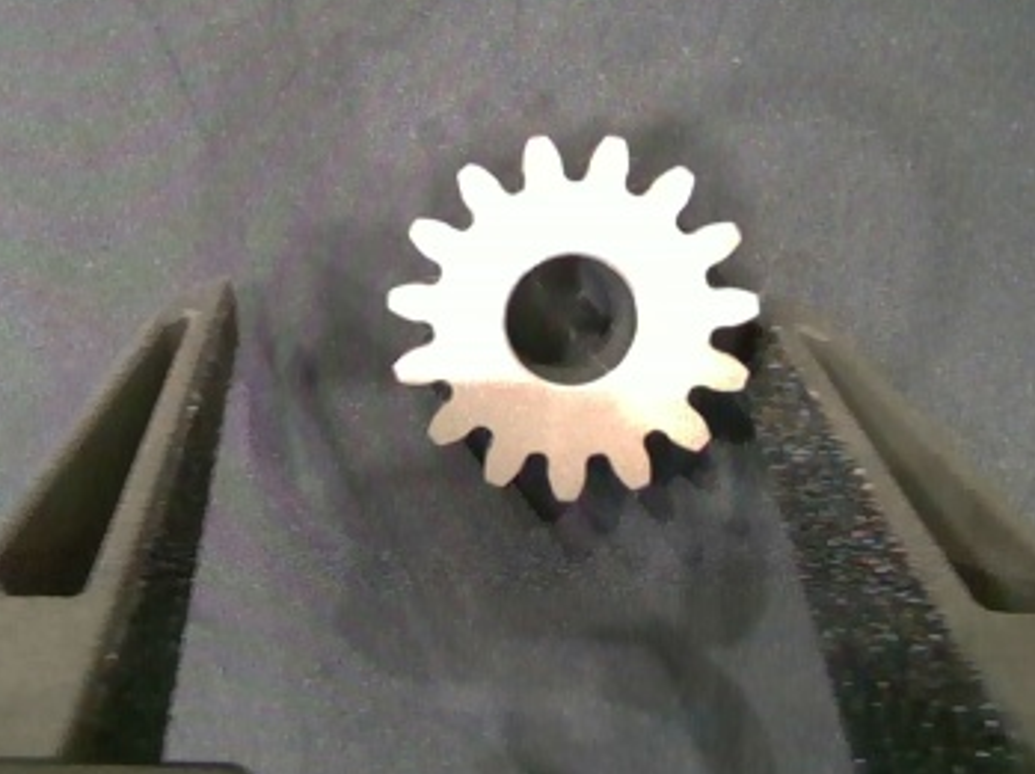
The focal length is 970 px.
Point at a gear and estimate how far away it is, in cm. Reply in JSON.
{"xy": [567, 217], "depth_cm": 11.0}
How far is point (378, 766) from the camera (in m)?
0.15
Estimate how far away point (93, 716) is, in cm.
6.8
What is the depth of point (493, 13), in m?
0.13
